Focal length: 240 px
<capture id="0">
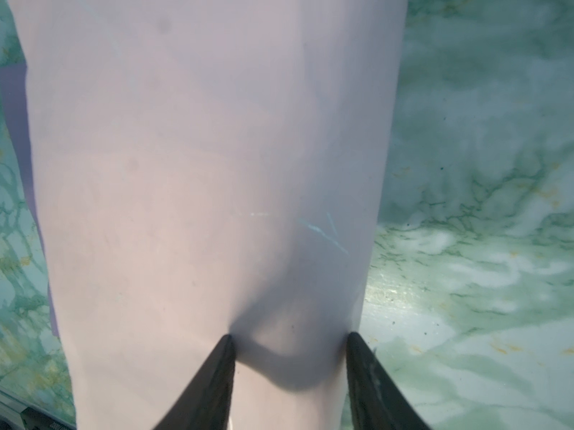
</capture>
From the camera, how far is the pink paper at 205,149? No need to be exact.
The pink paper at 205,149 sits about 8 cm away.
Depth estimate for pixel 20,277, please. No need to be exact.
Approximately 31 cm.
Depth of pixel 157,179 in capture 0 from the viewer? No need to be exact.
Approximately 8 cm.
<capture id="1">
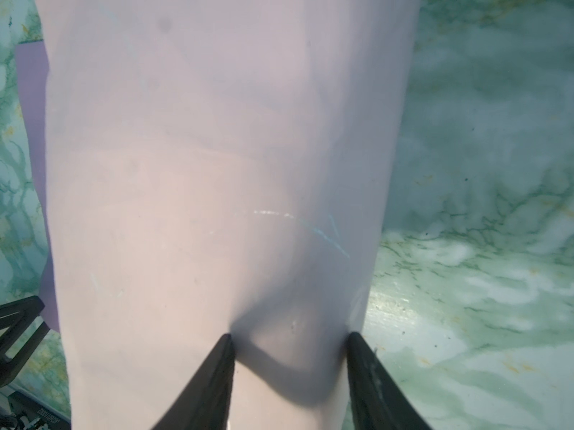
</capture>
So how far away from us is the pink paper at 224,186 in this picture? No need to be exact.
Depth: 8 cm.
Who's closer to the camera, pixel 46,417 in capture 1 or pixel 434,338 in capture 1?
Pixel 434,338 in capture 1 sits closer.
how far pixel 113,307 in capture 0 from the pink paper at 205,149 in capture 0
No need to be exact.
Roughly 8 cm in a straight line.
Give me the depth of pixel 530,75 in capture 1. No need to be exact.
Its depth is about 10 cm.
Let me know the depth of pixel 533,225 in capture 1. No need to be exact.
About 11 cm from the camera.
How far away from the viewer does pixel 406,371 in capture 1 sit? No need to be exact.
The camera is 15 cm from pixel 406,371 in capture 1.
